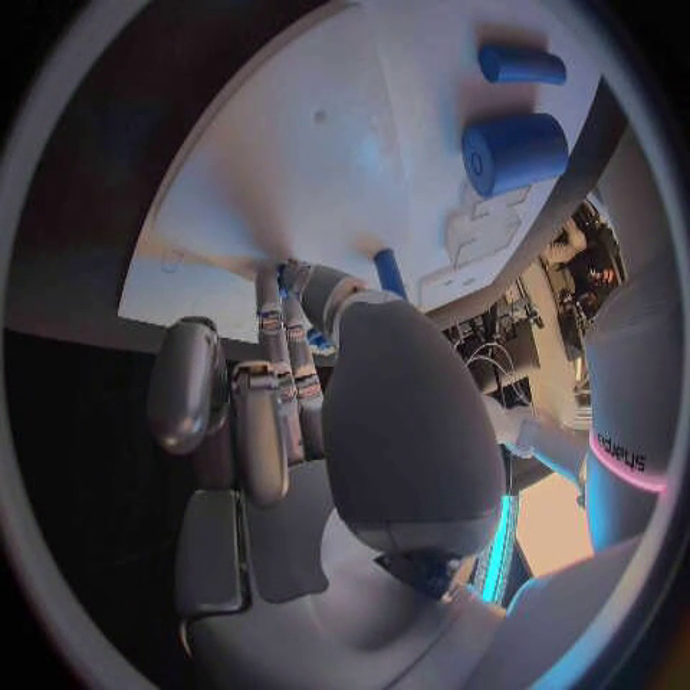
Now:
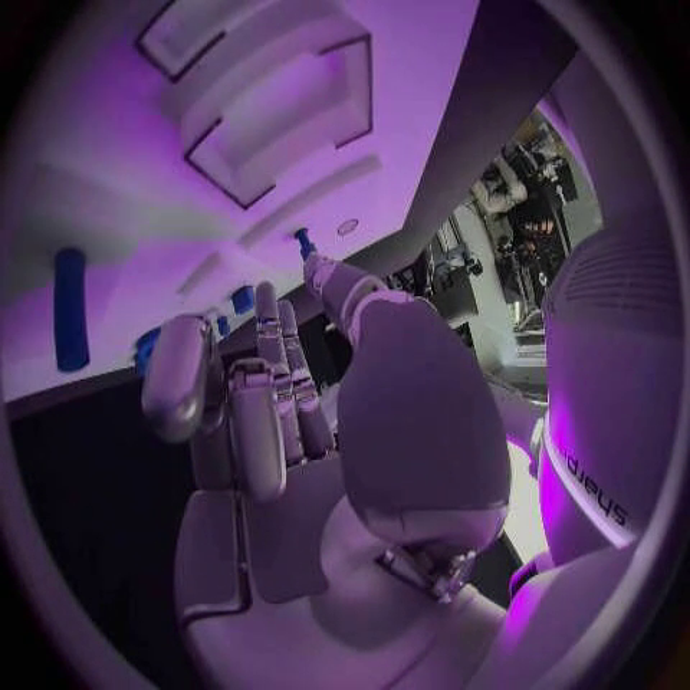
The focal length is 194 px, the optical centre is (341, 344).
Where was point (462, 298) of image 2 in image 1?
[524, 350]
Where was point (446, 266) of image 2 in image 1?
[510, 317]
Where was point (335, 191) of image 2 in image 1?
[473, 262]
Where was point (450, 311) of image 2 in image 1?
[513, 363]
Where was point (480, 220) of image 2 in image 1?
[543, 271]
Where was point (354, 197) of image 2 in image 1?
[478, 265]
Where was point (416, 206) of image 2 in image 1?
[503, 269]
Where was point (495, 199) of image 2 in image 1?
[556, 249]
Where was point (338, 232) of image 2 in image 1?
[461, 283]
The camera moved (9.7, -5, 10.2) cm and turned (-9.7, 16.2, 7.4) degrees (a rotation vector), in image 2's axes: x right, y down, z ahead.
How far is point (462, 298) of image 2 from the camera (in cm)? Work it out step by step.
In image 1: (524, 350)
Lens distortion: too large to triangulate
Depth ≈ 139.0 cm
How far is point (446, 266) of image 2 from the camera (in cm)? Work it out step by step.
In image 1: (510, 317)
Lens distortion: too large to triangulate
Depth ≈ 143.0 cm
